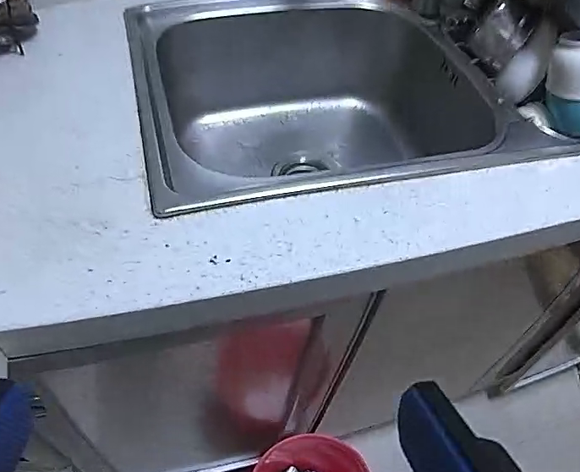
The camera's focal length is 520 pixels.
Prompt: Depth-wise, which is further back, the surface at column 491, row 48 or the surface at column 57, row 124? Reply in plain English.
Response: Between the surface at column 491, row 48 and the surface at column 57, row 124, the one lying at greater depth is the surface at column 491, row 48.

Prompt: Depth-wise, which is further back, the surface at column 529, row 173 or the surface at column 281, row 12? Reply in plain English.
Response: Between the surface at column 529, row 173 and the surface at column 281, row 12, the one lying at greater depth is the surface at column 281, row 12.

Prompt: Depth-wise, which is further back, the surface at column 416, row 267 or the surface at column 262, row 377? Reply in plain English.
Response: Between the surface at column 416, row 267 and the surface at column 262, row 377, the one lying at greater depth is the surface at column 262, row 377.

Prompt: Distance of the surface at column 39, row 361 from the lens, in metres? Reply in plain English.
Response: The image puts the surface at column 39, row 361 at a depth of 0.365 m.

